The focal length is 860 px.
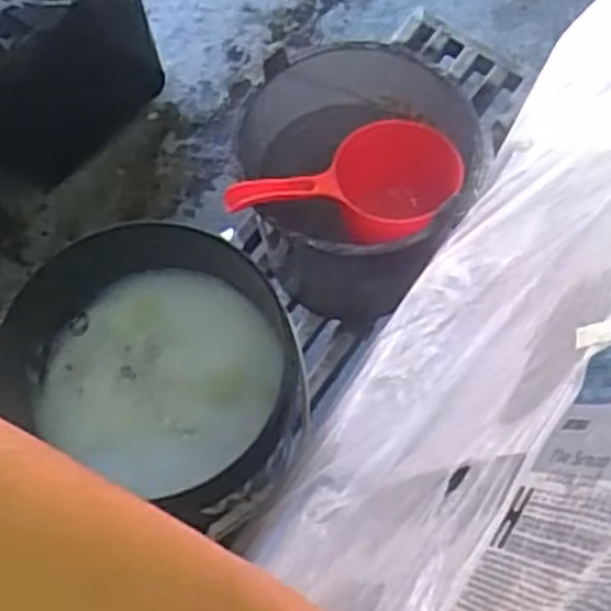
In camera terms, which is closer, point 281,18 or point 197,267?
point 197,267

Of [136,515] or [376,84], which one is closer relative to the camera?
[136,515]

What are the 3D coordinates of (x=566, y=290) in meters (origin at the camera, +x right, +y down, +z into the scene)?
(0.184, -0.011, 0.604)

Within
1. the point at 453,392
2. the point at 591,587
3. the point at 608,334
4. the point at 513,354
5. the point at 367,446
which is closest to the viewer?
the point at 591,587

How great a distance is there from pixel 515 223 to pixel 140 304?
17.72 inches

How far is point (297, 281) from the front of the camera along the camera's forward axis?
1191mm

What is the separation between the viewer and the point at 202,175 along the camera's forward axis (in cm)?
211.6

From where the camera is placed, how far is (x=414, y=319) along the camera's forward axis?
85.6 centimetres

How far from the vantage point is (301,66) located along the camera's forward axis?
1089 mm

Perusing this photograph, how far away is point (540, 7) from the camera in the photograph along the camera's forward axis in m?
2.338

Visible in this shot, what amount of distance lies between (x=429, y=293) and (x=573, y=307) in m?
0.291

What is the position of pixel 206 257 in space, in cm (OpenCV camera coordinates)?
(-11.1, -5.4, 96.6)

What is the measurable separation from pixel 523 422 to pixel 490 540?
9.1 cm

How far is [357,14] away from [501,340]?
1764 millimetres

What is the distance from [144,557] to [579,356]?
37.1 centimetres

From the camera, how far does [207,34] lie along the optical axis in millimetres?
2220

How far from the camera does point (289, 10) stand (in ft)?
7.556

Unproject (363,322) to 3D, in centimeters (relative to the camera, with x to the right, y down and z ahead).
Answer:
(8.3, 2.4, 123.8)

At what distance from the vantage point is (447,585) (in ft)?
1.557

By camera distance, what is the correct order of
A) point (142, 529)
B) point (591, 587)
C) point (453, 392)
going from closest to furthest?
point (142, 529) < point (591, 587) < point (453, 392)

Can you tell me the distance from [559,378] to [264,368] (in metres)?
0.503

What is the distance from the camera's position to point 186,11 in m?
2.330

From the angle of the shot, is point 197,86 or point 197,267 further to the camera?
point 197,86
